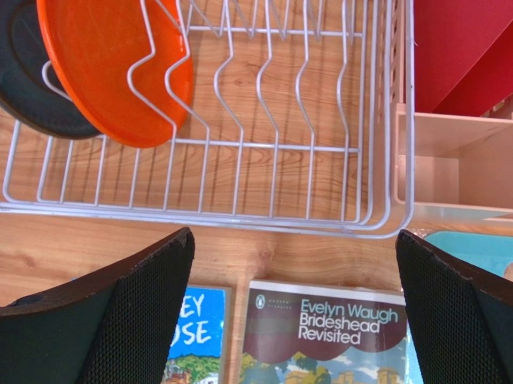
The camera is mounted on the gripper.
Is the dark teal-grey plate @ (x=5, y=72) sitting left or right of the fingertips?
Left.
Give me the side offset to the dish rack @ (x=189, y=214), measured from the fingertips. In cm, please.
9.5 centimeters to the left.
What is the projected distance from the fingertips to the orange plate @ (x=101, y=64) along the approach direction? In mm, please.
140 millimeters.
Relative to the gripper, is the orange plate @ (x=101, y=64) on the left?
Yes.
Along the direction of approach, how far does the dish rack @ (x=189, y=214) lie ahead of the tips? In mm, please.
103 millimeters.
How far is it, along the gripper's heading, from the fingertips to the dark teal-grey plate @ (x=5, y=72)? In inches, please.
5.0 inches.
